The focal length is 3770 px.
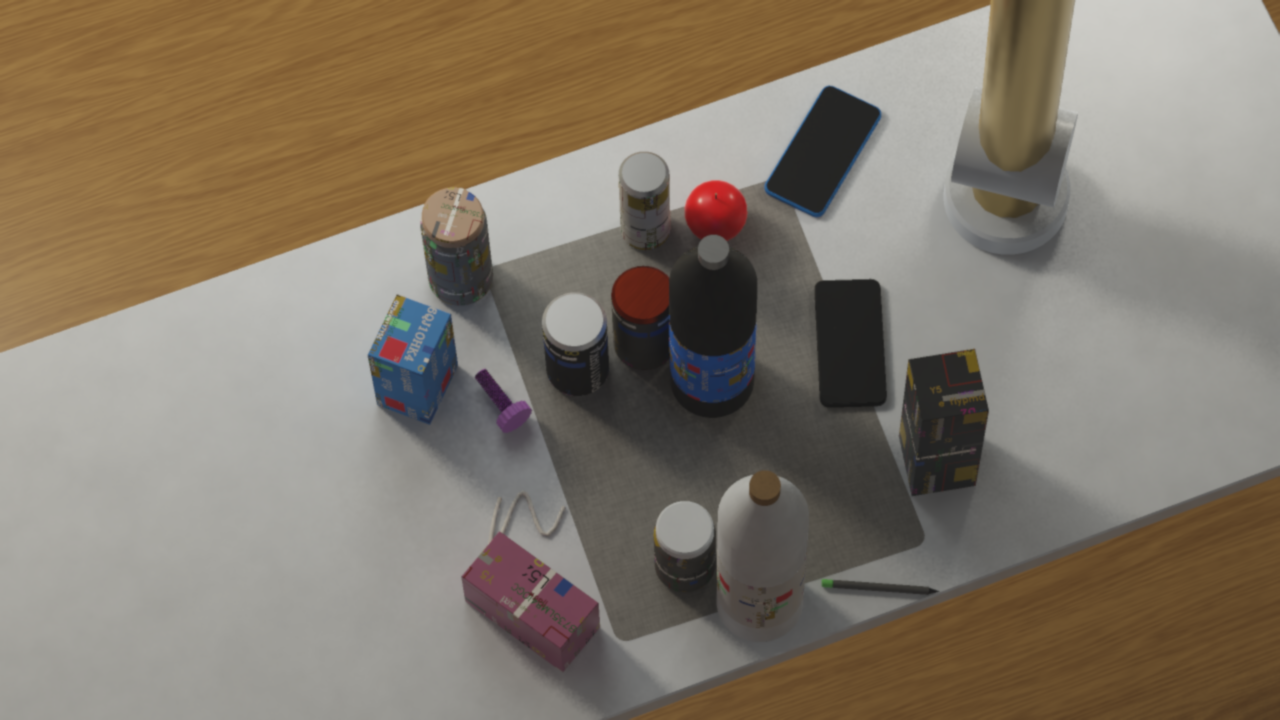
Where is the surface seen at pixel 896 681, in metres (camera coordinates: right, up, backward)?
(0.312, -0.392, -4.597)

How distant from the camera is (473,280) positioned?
3925 mm

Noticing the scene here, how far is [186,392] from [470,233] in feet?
1.167

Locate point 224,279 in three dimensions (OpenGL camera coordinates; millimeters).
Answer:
(-440, 85, -3994)

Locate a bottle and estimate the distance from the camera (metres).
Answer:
[712, 328], 3.719 metres

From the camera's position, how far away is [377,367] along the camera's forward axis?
12.583ft

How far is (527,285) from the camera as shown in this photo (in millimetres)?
3986

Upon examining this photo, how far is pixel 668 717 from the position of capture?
4.581m

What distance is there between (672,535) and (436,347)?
311 millimetres

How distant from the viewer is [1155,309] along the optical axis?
396.5cm

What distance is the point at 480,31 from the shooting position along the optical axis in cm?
497.6

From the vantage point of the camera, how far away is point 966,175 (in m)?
3.888

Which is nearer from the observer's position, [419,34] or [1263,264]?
[1263,264]

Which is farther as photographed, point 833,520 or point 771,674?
point 771,674

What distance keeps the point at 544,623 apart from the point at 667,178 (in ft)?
1.591

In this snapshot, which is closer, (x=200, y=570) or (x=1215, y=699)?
(x=200, y=570)

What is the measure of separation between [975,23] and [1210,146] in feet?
0.950

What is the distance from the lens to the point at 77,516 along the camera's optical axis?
3.885m
